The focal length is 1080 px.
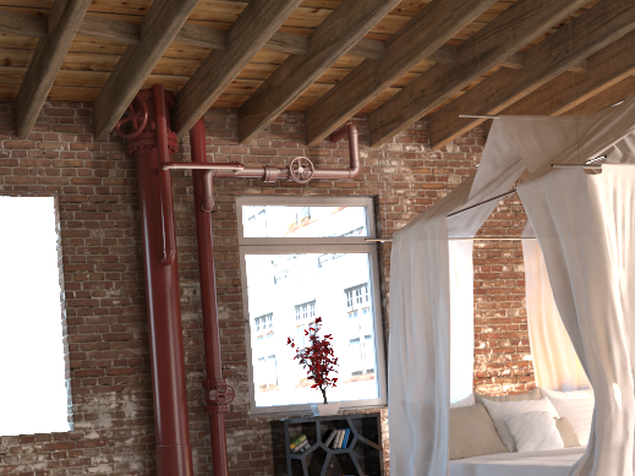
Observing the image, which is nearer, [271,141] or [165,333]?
[165,333]

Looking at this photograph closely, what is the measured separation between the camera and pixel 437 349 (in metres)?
7.22

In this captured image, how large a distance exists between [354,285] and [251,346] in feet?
3.56

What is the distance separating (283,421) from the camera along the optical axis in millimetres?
8335

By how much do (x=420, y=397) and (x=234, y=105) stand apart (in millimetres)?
2955

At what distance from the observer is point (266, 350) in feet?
28.8

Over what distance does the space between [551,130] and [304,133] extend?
2.79 metres

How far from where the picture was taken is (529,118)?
273 inches

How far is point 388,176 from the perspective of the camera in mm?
9405

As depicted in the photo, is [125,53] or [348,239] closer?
[125,53]

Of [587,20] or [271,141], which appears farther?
[271,141]

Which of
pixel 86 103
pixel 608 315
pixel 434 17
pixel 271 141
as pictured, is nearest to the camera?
pixel 608 315

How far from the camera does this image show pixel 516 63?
8.28m

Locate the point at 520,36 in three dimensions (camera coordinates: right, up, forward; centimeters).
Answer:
(133, 131, 737)

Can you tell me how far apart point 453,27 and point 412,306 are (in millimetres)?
1822

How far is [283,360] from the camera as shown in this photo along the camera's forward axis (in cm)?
882

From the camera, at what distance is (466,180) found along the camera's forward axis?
8.06 metres

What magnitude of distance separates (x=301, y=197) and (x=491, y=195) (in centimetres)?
192

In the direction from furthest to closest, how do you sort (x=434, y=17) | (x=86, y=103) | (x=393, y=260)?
(x=86, y=103)
(x=393, y=260)
(x=434, y=17)

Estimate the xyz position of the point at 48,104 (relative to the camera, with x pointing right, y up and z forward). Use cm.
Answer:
(-203, 99, 833)

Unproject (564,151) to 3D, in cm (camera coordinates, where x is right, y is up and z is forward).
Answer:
(147, 51, 661)

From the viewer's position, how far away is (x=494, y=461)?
268 inches

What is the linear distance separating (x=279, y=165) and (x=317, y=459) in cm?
242
